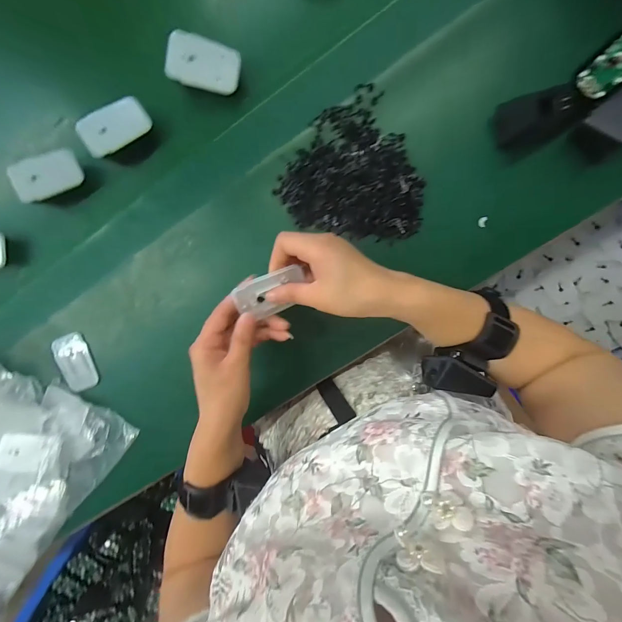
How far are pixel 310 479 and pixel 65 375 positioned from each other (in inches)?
13.27

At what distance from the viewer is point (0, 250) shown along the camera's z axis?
34.7 cm

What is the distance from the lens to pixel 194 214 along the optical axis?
354 millimetres

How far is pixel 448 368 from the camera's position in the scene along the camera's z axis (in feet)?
0.879

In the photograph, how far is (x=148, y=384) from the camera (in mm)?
413

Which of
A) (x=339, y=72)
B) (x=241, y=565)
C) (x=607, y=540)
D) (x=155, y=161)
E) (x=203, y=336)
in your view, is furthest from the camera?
(x=339, y=72)

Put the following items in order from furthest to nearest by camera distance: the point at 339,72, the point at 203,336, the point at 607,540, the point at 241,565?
the point at 339,72 → the point at 203,336 → the point at 241,565 → the point at 607,540

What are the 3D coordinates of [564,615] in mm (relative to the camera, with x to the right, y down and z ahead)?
(101, 122, 124)

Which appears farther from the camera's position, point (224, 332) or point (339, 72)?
point (339, 72)

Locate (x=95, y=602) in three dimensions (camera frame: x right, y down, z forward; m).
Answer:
(-0.375, 0.507, 0.523)

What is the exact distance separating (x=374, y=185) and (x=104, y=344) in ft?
1.234

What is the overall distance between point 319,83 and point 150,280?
32.4cm

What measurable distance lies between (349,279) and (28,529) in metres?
0.496

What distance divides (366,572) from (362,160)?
1.126ft

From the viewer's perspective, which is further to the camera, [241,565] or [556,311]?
[556,311]

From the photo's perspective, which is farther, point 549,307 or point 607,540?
point 549,307

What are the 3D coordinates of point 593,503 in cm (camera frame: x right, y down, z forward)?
(13.7, 9.4, 15.0)

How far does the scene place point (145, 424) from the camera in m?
0.434

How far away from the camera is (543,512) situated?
6.30 inches

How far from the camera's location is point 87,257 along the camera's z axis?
0.361 metres

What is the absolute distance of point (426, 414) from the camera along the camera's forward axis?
0.229 meters

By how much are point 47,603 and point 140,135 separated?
0.785 metres

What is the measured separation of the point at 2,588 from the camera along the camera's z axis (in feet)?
1.278
